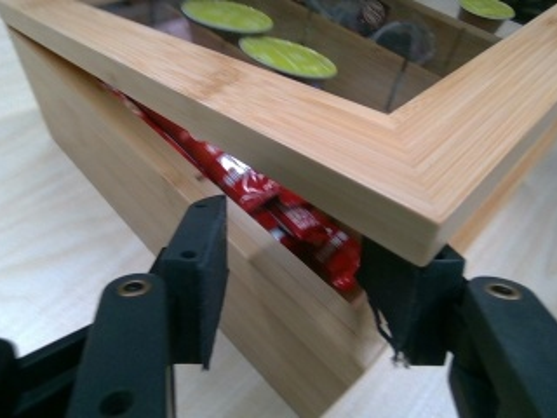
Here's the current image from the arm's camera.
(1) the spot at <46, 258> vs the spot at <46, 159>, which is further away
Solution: spot at <46, 159>
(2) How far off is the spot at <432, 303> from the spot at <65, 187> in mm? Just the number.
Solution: 212
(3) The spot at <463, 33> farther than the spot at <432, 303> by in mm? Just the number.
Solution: 166
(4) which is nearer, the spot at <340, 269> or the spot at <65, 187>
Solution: spot at <340, 269>
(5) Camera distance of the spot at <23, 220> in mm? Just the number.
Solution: 198
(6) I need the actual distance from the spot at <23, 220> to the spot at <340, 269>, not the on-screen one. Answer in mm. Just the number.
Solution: 169
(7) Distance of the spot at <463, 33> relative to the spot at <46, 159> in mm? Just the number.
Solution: 273
